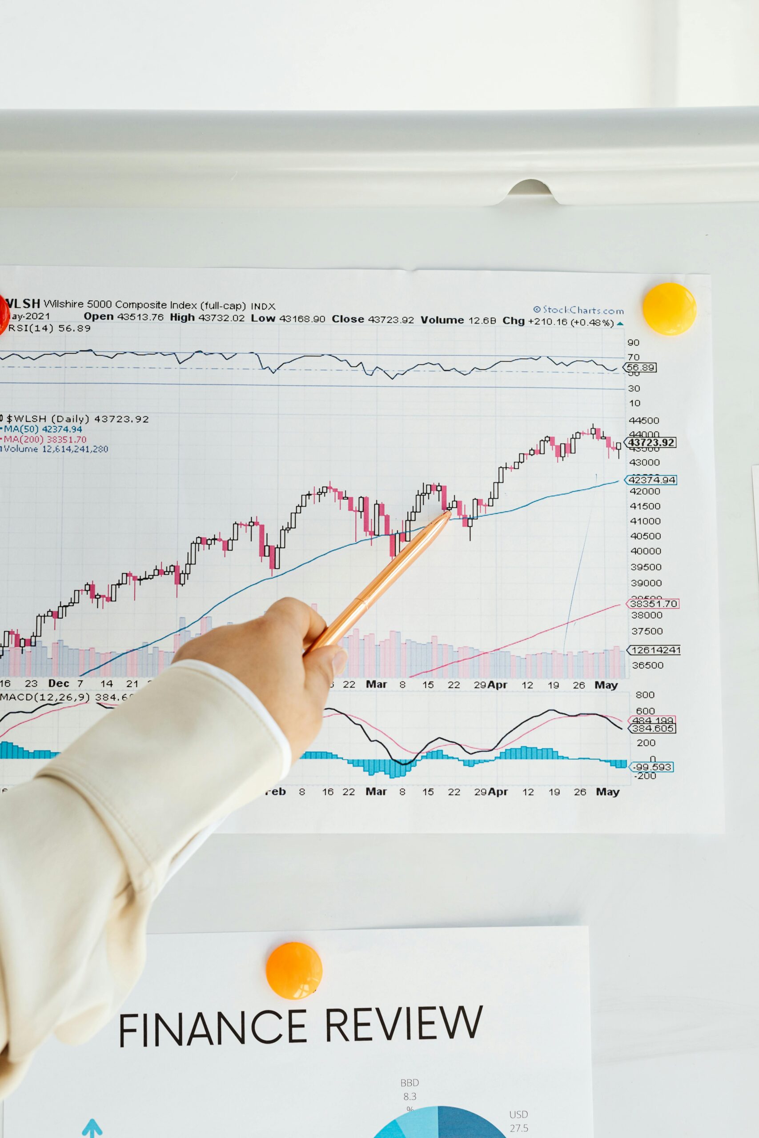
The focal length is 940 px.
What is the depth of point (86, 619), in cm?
40.5
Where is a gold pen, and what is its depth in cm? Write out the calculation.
Location: (380, 584)
Endpoints: (305, 655), (450, 511)
Apparent size = √((450 - 305)² + (655 - 511)²) = 204 px
Real size ≈ 8.5 cm
Depth = focal length · real size / apparent size = 940 · 8.5 / 204 = 39.2 cm
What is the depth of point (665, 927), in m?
0.402
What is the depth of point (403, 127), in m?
0.401
